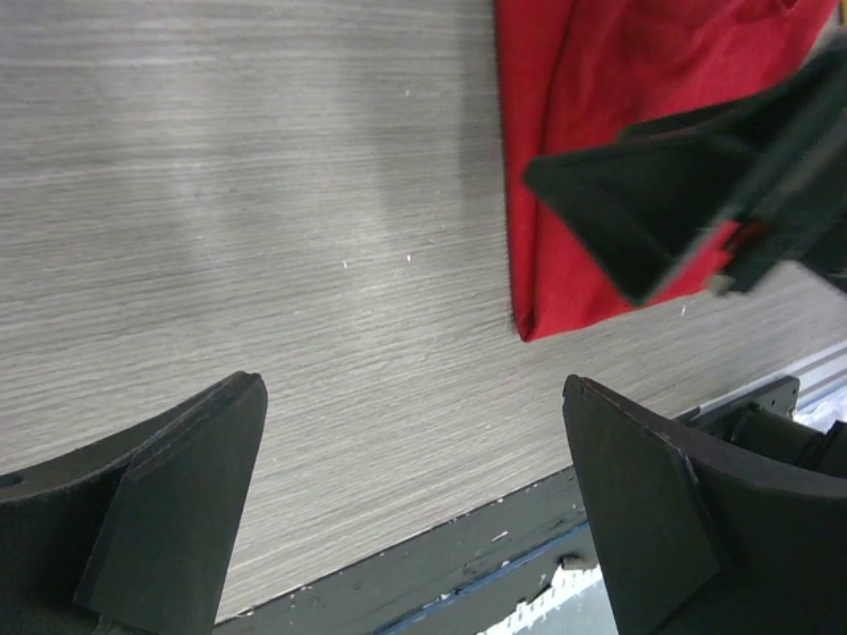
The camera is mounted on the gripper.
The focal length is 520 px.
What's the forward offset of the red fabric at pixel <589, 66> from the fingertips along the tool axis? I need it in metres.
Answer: 0.195 m
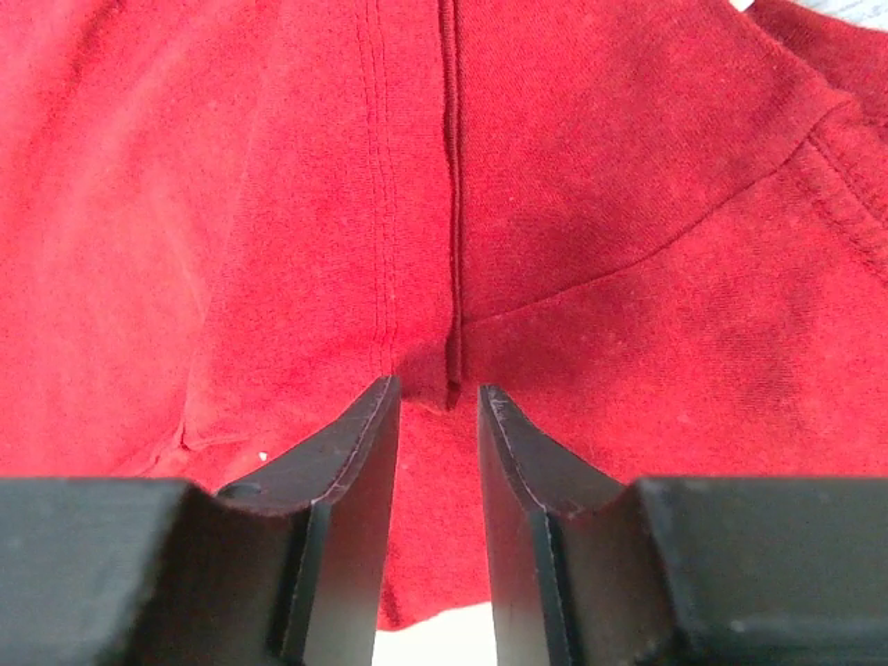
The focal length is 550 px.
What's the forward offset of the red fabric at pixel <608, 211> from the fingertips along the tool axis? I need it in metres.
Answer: 0.025 m
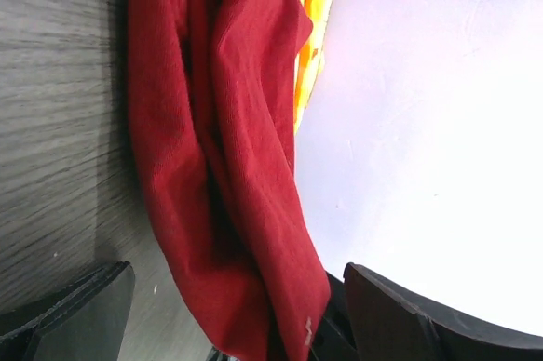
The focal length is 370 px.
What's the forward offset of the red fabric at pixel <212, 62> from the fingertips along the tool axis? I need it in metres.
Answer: 0.046 m
